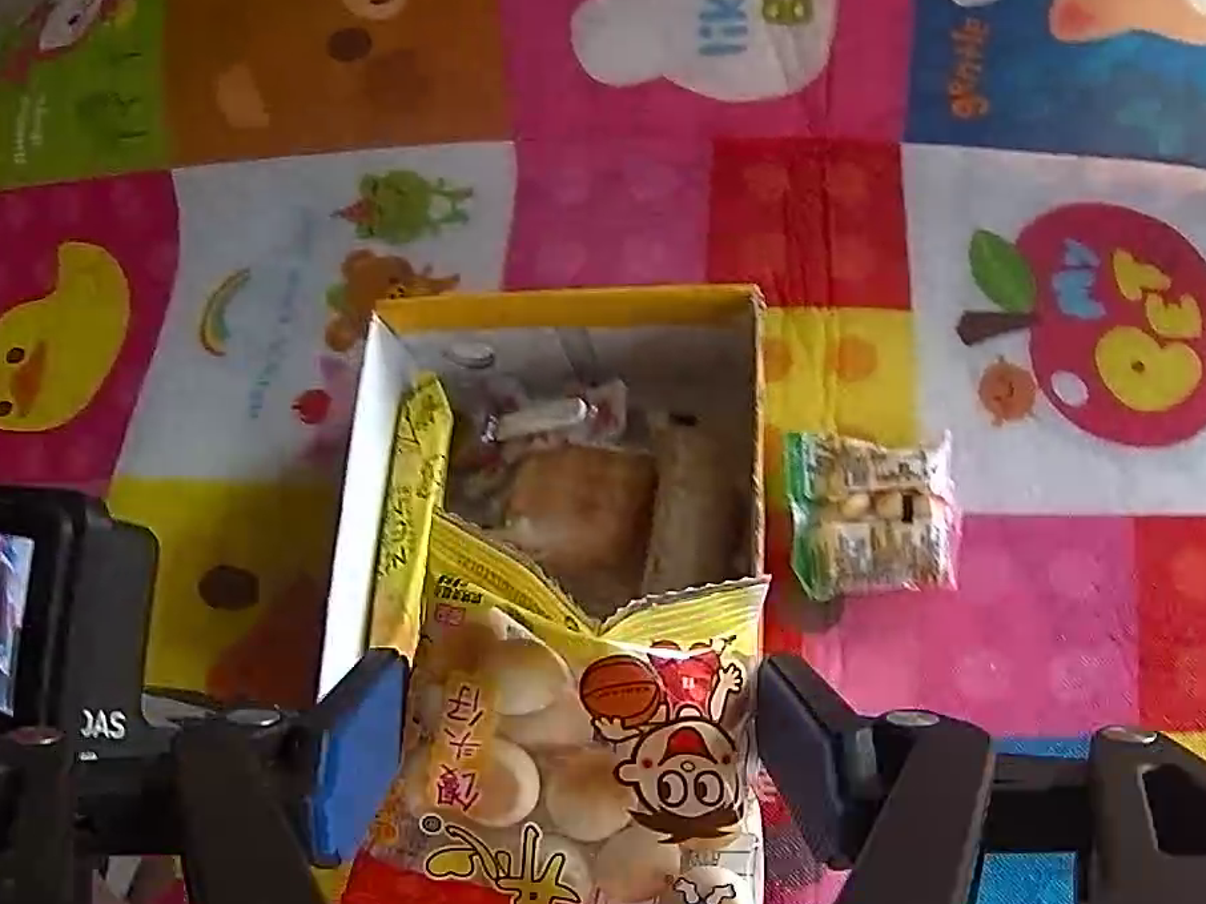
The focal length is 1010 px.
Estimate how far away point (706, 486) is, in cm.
38.5
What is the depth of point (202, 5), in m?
0.492
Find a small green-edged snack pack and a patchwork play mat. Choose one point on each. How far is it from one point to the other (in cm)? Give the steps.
Small green-edged snack pack: pixel (875, 518), depth ~ 40.5 cm
Patchwork play mat: pixel (1034, 631), depth ~ 38.8 cm
Offset in the image plane ~ 8.4 cm
Depth offset = 40.5 - 38.8 = 1.7 cm
Straight-line distance = sqrt(offset in the image plane**2 + depth offset**2) = sqrt(8.4**2 + 1.7**2) = 8.6 cm
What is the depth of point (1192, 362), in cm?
41.4
